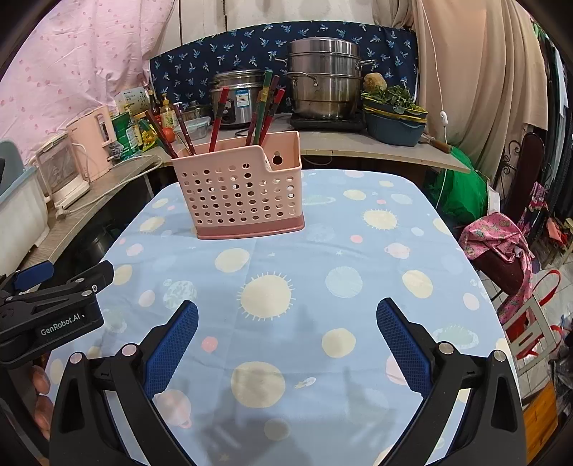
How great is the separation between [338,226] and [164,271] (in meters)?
0.28

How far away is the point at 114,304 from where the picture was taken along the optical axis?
250 millimetres

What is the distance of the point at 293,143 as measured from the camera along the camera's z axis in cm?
31.4

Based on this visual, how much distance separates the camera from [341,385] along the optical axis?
17.4 centimetres

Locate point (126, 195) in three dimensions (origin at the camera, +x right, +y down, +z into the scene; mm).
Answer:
(-551, -153, 598)

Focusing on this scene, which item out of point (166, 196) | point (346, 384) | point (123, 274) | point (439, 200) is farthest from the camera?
point (439, 200)

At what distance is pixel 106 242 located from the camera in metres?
0.52

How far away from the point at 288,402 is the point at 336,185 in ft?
1.37

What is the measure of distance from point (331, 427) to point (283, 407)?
0.158 feet

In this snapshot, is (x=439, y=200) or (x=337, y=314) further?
(x=439, y=200)

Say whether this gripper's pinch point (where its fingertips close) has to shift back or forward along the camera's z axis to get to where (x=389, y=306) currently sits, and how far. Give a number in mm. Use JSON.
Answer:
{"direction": "back", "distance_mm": 39}

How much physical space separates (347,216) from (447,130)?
3.271 feet

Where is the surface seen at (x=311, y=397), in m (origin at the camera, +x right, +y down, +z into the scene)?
(0.022, 0.145, 0.167)

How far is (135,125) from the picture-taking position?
2.406 feet

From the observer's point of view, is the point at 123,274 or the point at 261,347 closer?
the point at 261,347

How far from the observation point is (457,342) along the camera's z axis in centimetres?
18.1

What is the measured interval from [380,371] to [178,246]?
34.5cm

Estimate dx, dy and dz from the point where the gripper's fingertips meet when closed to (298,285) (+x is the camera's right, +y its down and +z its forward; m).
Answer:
(0.012, 0.018, 0.140)

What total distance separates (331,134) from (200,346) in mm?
734

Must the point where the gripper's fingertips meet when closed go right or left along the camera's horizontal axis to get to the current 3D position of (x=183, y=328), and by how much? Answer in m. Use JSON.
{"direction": "left", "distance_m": 0.048}

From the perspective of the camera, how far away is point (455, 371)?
0.153ft

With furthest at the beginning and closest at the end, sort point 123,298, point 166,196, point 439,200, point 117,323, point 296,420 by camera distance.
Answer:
1. point 439,200
2. point 166,196
3. point 123,298
4. point 117,323
5. point 296,420

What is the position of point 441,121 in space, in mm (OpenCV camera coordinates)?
(592, -460, 613)

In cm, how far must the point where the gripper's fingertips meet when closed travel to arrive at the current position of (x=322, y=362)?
11.1

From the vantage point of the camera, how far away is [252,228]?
13.48 inches

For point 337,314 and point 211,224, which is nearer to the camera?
point 337,314

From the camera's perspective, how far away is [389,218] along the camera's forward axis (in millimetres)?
363
